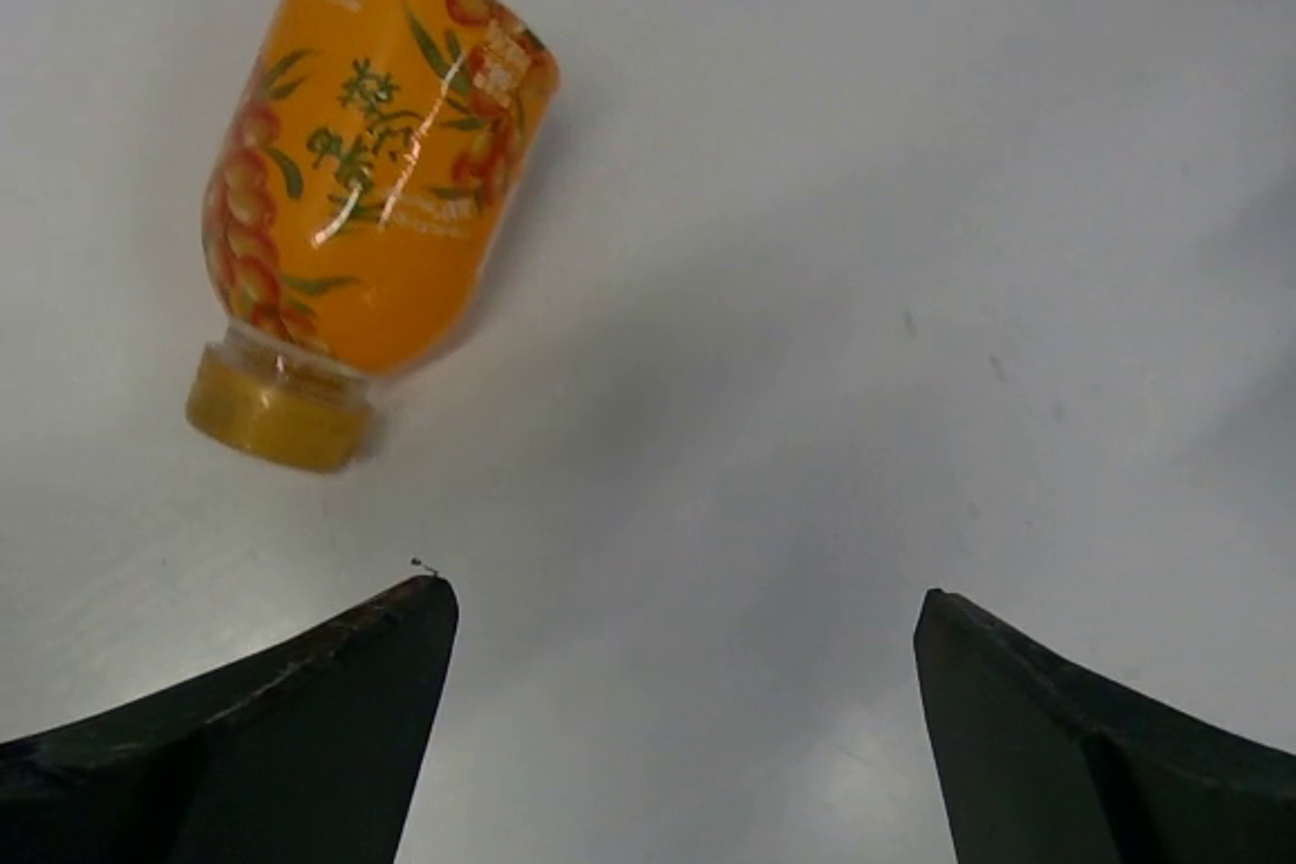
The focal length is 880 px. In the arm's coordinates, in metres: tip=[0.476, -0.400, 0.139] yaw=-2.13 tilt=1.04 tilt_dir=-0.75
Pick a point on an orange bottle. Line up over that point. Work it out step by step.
Orange bottle: pixel (399, 88)
Where the gripper would land: (575, 611)
Offset right in the image ~ -0.052 m
Offset up in the image ~ 0.110 m
Image right, in the arm's axes = (cos(yaw), sin(yaw)) = (cos(-2.13), sin(-2.13)) = (-0.531, -0.848)
Image up, in the arm's axes = (-sin(yaw), cos(yaw)) = (0.848, -0.531)
Move = offset right * image right + offset up * image up = -0.052 * (-0.531, -0.848) + 0.110 * (0.848, -0.531) = (0.121, -0.014) m
New position = tip + move = (0.476, -0.400) + (0.121, -0.014) = (0.597, -0.414) m
Length of the move = sqrt(0.121**2 + (-0.014)**2) = 0.122 m
Lined up before the move (within 0.02 m)? 0.122 >= 0.02, so no
